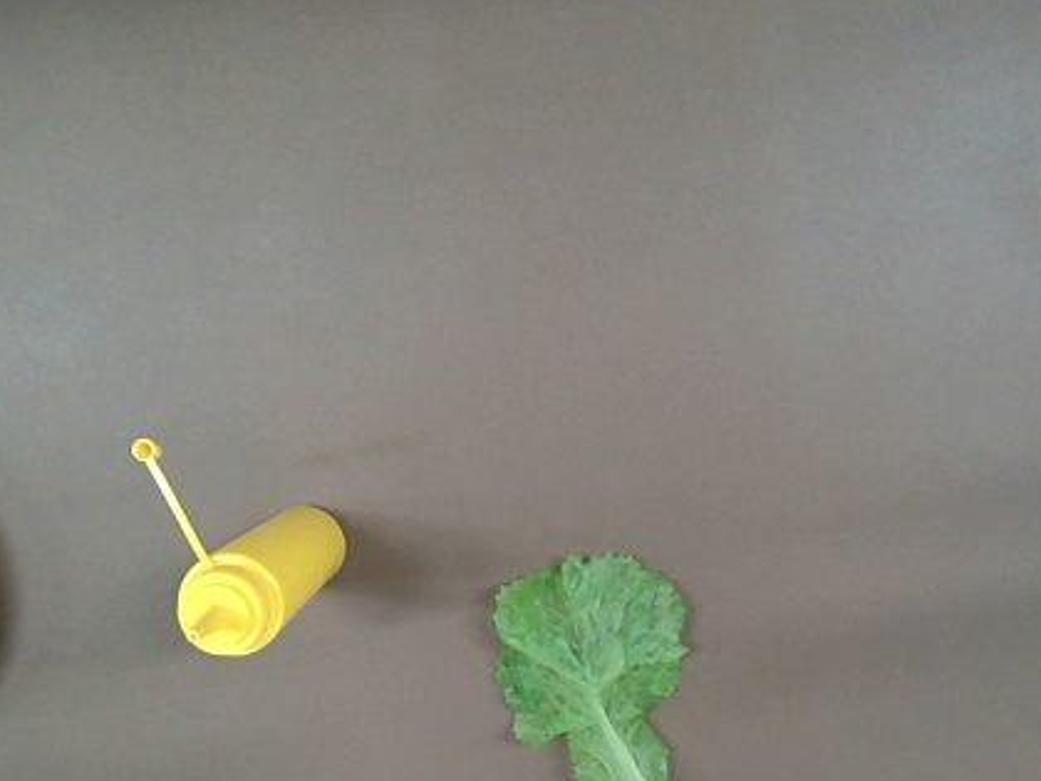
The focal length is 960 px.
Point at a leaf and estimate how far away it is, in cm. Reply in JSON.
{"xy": [588, 626], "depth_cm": 55.0}
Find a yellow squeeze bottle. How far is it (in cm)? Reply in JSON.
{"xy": [241, 588], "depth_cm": 41.3}
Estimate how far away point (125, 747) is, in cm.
58.5
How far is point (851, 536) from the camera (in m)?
0.558
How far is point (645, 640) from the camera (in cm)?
55.4
